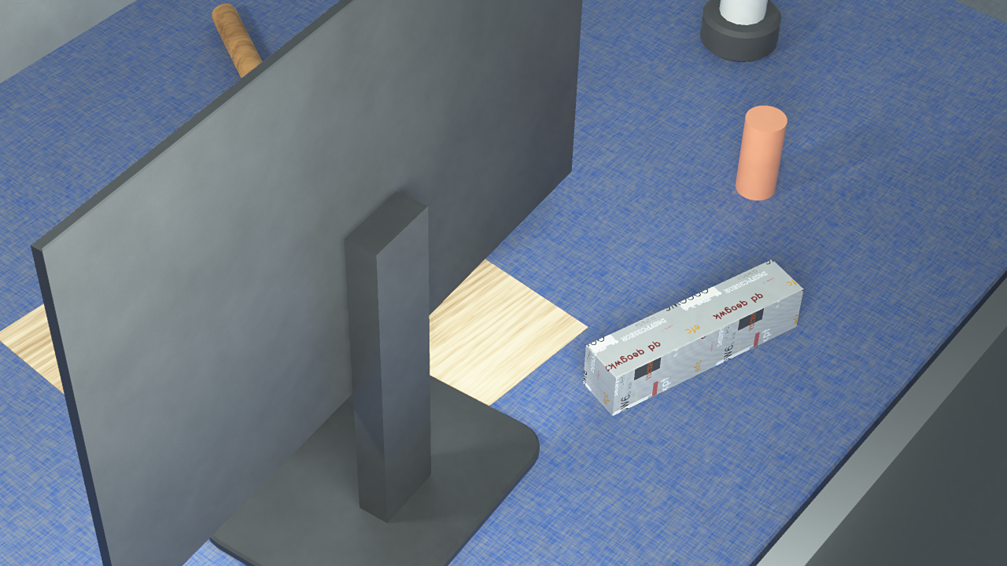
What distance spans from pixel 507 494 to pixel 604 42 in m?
0.566

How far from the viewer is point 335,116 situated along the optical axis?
3.467 ft

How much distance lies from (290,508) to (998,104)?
790 mm

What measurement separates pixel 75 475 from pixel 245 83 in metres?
0.489

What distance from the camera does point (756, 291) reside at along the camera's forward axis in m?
1.434

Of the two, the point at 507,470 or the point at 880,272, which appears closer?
the point at 507,470

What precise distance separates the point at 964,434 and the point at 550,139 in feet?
1.246

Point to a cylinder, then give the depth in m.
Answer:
(761, 152), 1.540 m

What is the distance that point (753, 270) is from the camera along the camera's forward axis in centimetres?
145.1

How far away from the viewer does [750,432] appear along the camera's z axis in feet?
4.555

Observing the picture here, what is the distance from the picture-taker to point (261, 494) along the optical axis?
1322 millimetres

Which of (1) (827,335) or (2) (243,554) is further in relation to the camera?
(1) (827,335)

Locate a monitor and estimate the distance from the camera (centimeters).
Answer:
(311, 292), 112.1 centimeters

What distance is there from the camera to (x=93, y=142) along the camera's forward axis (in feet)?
5.297

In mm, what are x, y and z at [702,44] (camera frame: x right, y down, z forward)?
(192, -230, 1736)

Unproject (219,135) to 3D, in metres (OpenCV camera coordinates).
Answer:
(-0.151, -0.079, 0.962)

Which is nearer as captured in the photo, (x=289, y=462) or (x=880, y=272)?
(x=289, y=462)

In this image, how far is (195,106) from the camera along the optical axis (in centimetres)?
165.4

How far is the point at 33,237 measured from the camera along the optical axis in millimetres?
1526
